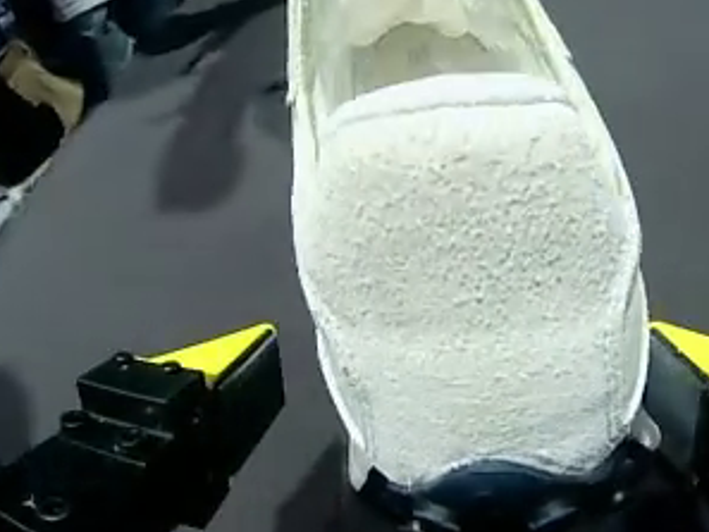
sensor-to-spot at column 75, row 120 distance: 1643mm
the spot at column 227, row 354 distance to camera: 109mm
the spot at column 163, row 161 depth: 327mm
the spot at column 48, row 313 camera range: 260mm
the spot at column 247, row 15 depth from viewpoint: 488mm
the spot at column 679, row 227 distance to camera: 171mm
